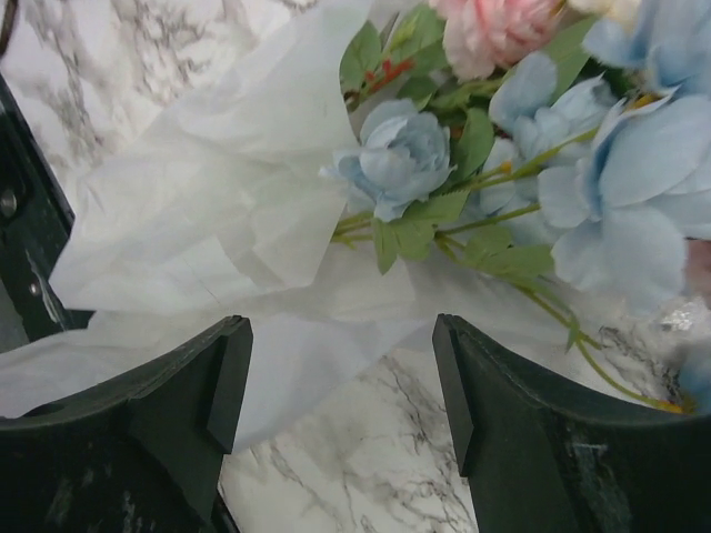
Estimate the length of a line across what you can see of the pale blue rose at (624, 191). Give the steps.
Real size ≈ 5.2 cm
Opposite edges: (624, 112), (624, 294)
Size in pixels = 294 - 112 = 182 px
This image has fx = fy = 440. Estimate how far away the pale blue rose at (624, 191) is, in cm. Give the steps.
Distance = focal length × real size / size in pixels = 440 × 5.2 / 182 = 12.6 cm
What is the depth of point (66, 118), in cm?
43.6
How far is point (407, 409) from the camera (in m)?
0.286
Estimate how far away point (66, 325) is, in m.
0.443
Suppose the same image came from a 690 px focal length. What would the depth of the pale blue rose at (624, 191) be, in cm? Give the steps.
Distance = focal length × real size / size in pixels = 690 × 5.2 / 182 = 19.7 cm
